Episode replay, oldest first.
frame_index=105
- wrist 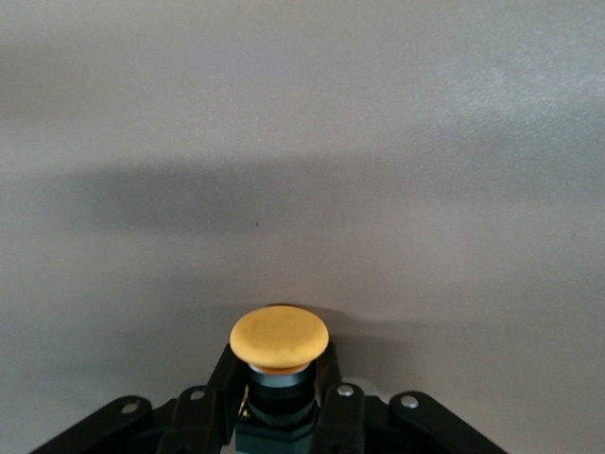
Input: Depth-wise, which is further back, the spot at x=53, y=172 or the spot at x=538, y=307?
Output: The spot at x=53, y=172 is the farther one.
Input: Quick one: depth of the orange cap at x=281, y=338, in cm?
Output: 13.5cm or so.
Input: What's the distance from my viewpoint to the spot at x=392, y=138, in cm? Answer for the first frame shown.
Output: The camera is 13.6cm from the spot at x=392, y=138.
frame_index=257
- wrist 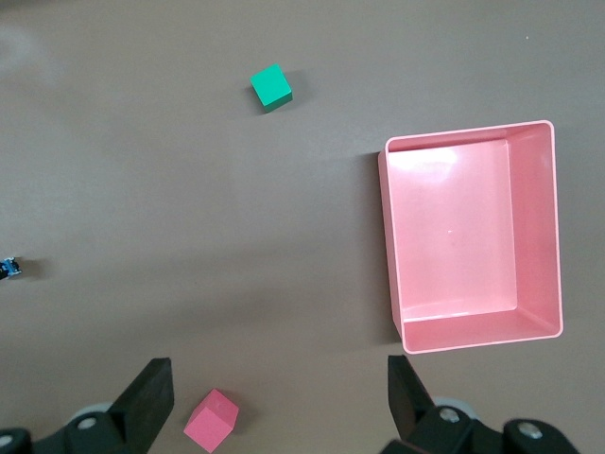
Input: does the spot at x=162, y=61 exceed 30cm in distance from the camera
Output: yes
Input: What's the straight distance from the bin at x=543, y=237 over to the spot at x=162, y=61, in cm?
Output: It's about 66.7cm.
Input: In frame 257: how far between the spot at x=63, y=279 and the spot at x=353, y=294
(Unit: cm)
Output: approx 50.8cm
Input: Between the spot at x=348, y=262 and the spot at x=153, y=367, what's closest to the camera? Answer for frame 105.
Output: The nearer one is the spot at x=348, y=262.
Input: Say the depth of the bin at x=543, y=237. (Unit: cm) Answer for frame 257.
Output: It's 55.8cm away.
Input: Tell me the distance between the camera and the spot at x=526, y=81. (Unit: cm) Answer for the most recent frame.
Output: The camera is 59.9cm from the spot at x=526, y=81.
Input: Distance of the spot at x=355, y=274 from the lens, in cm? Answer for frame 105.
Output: 15.1cm from the camera.
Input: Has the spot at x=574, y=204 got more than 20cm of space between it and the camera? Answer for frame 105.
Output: no
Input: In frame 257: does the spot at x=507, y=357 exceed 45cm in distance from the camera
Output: yes
